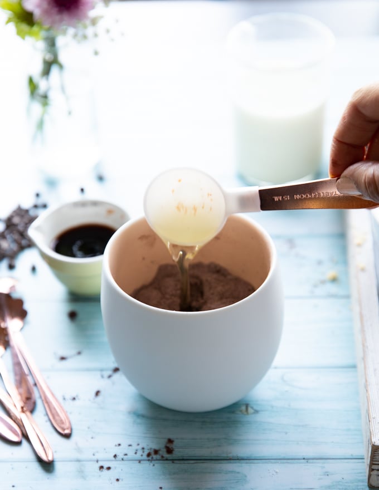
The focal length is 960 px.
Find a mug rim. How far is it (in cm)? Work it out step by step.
Position in the image: (175, 312)
Opposite edges: (103, 273), (277, 263)
Size in pixels = √((277 - 103)² + (273 - 263)²) = 174 px
Real size ≈ 8.8 cm
Depth = focal length · real size / size in pixels = 960 · 8.8 / 174 = 48.6 cm
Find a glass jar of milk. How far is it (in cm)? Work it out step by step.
Position in the image: (278, 96)
Opposite edges: (277, 183), (280, 13)
Size in pixels = √((280 - 277)² + (183 - 13)²) = 170 px
Real size ≈ 11.6 cm
Depth = focal length · real size / size in pixels = 960 · 11.6 / 170 = 65.5 cm
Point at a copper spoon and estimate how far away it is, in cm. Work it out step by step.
Position in the image: (34, 371)
Opposite edges: (8, 295), (64, 435)
Size in pixels = √((64 - 8)² + (435 - 295)²) = 151 px
Real size ≈ 8.3 cm
Depth = focal length · real size / size in pixels = 960 · 8.3 / 151 = 52.8 cm
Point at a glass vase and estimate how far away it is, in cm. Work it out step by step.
Position in the image: (62, 112)
Opposite edges: (52, 36), (66, 177)
Size in pixels = √((66 - 52)² + (177 - 36)²) = 142 px
Real size ≈ 9.8 cm
Depth = focal length · real size / size in pixels = 960 · 9.8 / 142 = 66.3 cm
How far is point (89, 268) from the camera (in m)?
0.558
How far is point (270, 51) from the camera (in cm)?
69.3
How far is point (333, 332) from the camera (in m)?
0.556
